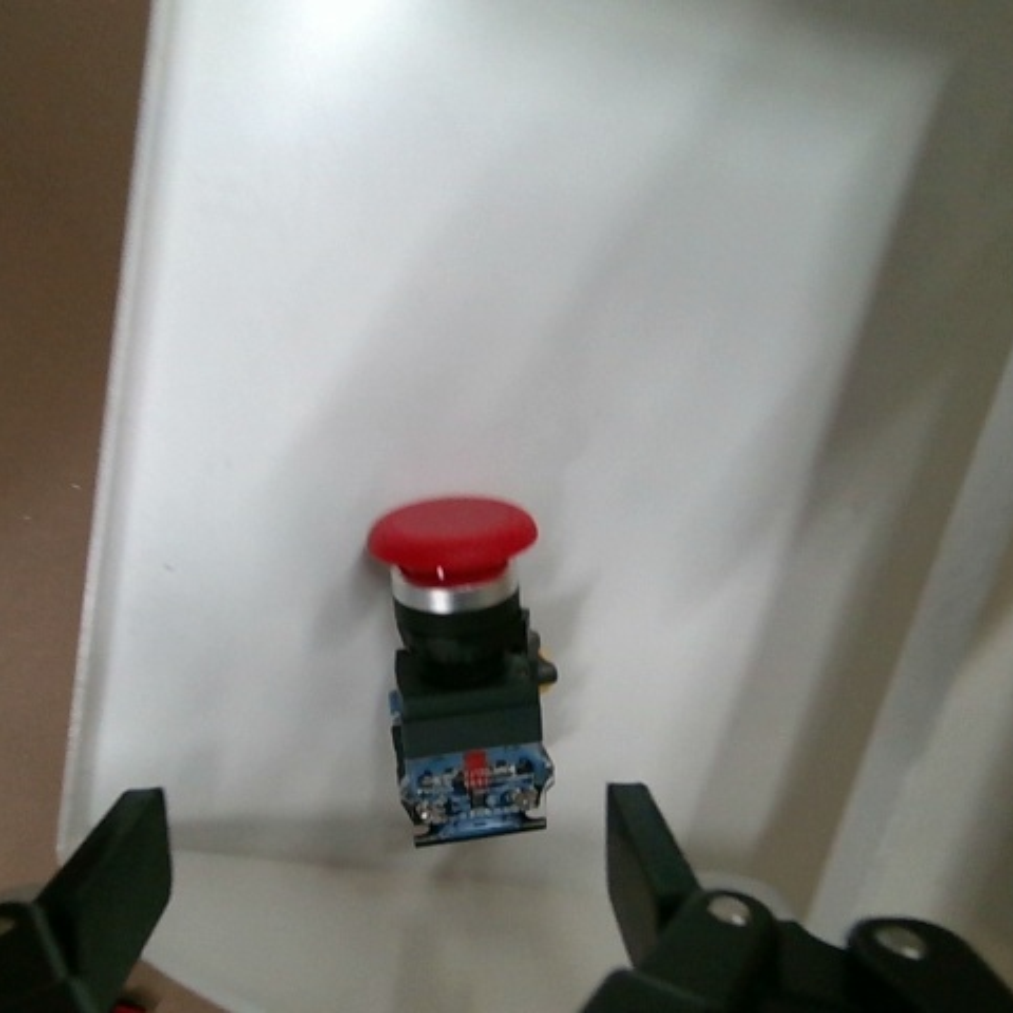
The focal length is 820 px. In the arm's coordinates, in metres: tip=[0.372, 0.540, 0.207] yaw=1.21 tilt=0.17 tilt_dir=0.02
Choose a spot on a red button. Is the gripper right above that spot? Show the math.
Red button: at (459, 539)
Going straight down, the gripper lands at: (385, 660)
Offset right in the image ≈ 0.018 m
Offset up in the image ≈ 0.042 m
Image right, in the arm's axes = (cos(yaw), sin(yaw)) = (cos(1.21), sin(1.21)) = (0.353, 0.936)
Image up, in the arm's axes = (-sin(yaw), cos(yaw)) = (-0.936, 0.353)
Move = offset right × image right + offset up × image up = 0.018 × (0.353, 0.936) + 0.042 × (-0.936, 0.353) = (-0.033, 0.032) m
Target = tip + move = (0.372, 0.540) + (-0.033, 0.032) = (0.339, 0.572) m
Distance to move = √((-0.033)² + 0.032²) = 0.046 m
Lined up (within 0.02 m)? 0.046 ≥ 0.02, so no
